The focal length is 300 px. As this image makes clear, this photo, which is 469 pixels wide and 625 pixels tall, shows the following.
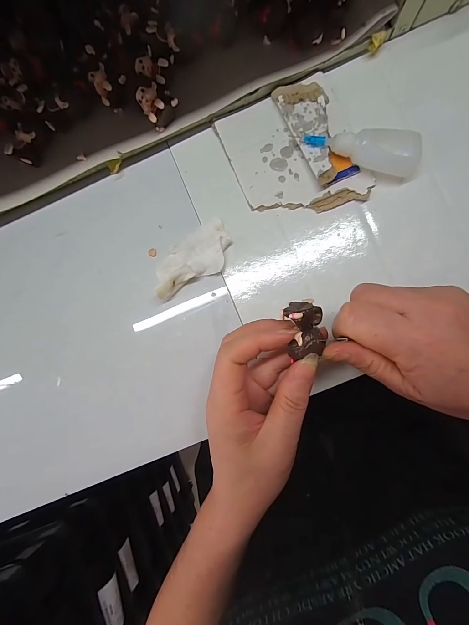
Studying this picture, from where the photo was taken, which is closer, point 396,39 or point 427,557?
point 427,557

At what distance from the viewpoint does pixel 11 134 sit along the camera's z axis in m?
0.25

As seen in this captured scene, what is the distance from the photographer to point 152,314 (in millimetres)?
563

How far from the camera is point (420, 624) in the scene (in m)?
0.15

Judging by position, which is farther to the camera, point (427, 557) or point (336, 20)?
point (336, 20)

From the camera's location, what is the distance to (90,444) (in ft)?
1.58

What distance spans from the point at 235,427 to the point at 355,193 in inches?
8.33

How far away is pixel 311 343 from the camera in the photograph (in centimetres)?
18.6

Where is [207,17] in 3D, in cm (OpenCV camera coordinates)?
(-2.1, -23.2, 24.4)

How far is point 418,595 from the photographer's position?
16.0cm

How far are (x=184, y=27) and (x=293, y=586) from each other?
0.42 m

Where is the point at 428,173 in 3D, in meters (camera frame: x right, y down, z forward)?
(0.165, -0.117, 0.258)

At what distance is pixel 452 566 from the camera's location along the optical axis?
16.0 centimetres

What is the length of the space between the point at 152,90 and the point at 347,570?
1.228 feet

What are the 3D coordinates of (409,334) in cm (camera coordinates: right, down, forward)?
(9.8, 1.3, 16.7)

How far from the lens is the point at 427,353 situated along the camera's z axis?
16.5 cm

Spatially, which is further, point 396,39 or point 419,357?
point 396,39

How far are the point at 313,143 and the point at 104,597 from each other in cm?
67.0

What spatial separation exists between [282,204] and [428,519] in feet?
0.82

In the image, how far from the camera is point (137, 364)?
56.8cm

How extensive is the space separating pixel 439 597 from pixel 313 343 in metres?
0.15
